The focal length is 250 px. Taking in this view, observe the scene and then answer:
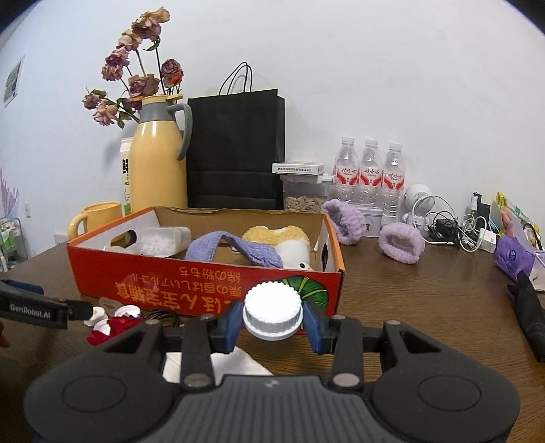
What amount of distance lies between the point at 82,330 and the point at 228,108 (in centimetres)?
55.5

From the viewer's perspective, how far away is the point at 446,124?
0.52 meters

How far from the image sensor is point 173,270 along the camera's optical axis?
0.22 meters

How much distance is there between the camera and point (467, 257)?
43.5 cm

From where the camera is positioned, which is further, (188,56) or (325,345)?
(188,56)

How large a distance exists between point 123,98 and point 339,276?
2.439 ft

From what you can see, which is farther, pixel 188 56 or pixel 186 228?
pixel 188 56

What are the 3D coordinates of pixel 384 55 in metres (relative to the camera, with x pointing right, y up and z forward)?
(0.305, 0.521, 0.495)

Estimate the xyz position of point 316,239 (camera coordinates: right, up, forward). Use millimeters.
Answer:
(75, 10, 429)

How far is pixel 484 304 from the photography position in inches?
10.47

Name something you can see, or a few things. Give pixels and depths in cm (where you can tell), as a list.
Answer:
- red box [204,283]: 22.3 cm
- clear plastic tub [163,240]
- desk [408,306]: 27.7 cm
- yellow plush toy [282,242]: 33.7 cm
- white ribbed cap [272,315]: 13.8 cm
- purple cloth [258,255]: 26.4 cm

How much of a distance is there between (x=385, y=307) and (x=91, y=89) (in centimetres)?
122.4

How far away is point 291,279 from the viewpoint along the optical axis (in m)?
0.21

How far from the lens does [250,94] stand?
1.696ft

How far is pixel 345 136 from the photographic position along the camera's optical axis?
60.6 centimetres

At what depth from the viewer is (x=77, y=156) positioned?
80.6cm

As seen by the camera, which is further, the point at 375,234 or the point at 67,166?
the point at 67,166

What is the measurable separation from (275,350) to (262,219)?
257 mm
